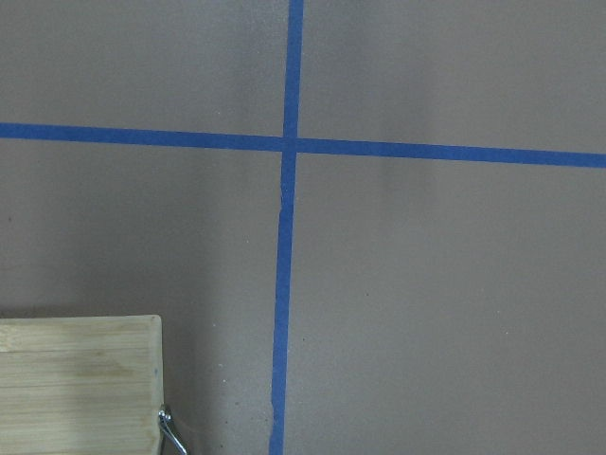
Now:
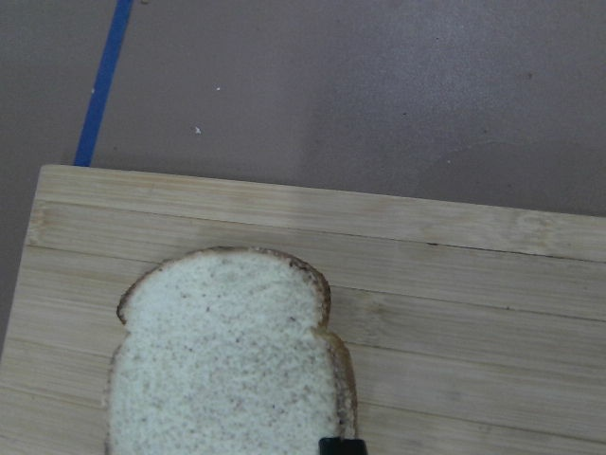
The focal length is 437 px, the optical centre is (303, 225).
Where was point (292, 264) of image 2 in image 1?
out of view
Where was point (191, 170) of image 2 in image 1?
out of view
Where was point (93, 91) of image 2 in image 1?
out of view
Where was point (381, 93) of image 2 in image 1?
out of view
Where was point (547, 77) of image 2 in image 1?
[25, 217]
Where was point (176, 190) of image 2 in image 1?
out of view
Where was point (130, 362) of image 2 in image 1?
out of view
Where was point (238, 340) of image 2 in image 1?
out of view
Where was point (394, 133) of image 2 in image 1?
out of view
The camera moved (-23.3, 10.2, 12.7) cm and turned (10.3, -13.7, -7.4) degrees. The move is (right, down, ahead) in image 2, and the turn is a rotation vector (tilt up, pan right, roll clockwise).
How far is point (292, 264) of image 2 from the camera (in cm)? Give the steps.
Same point in image 1: out of view, so can't triangulate
Depth by eye ≈ 16.7 cm
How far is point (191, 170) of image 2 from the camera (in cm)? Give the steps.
Same point in image 1: out of view, so can't triangulate
Depth by eye ≈ 22.7 cm
